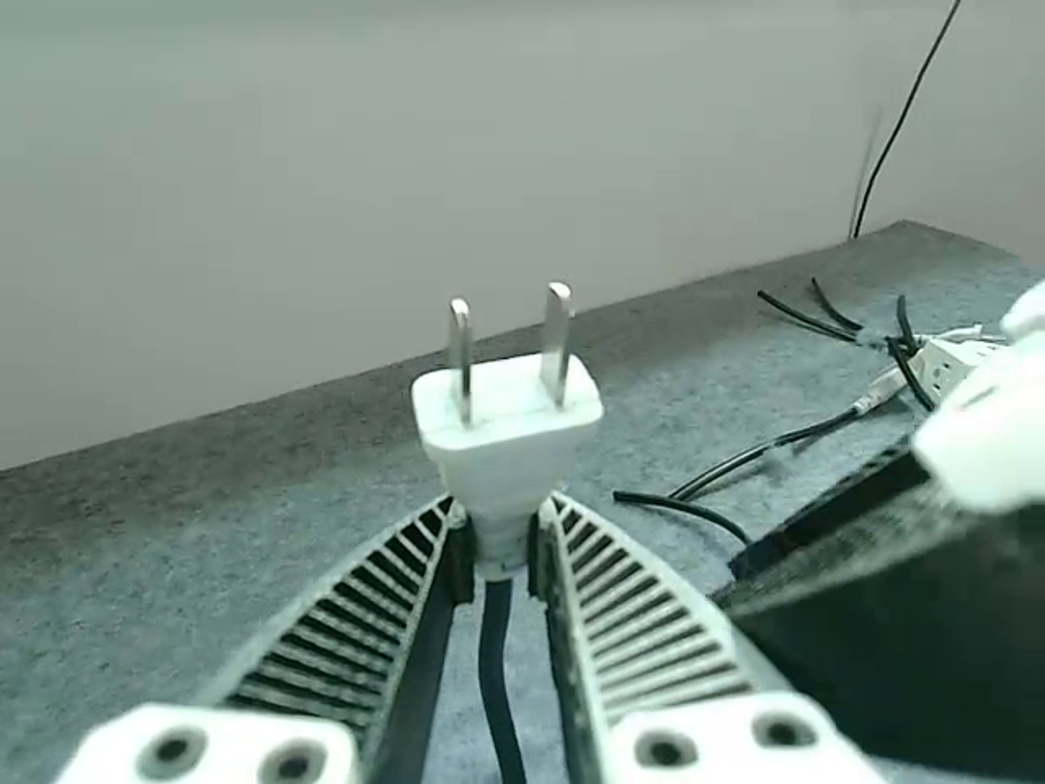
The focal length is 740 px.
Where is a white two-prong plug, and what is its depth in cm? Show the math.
Location: (502, 425)
Edges: (428, 453), (601, 404)
Span in pixels = √((601 - 428)² + (453 - 404)²) = 180 px
True span ≈ 2.5 cm
Depth = focal length · true span / span in pixels = 740 · 2.5 / 180 = 10.3 cm
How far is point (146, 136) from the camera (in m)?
0.352
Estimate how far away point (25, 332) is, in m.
0.361
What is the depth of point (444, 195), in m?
0.444
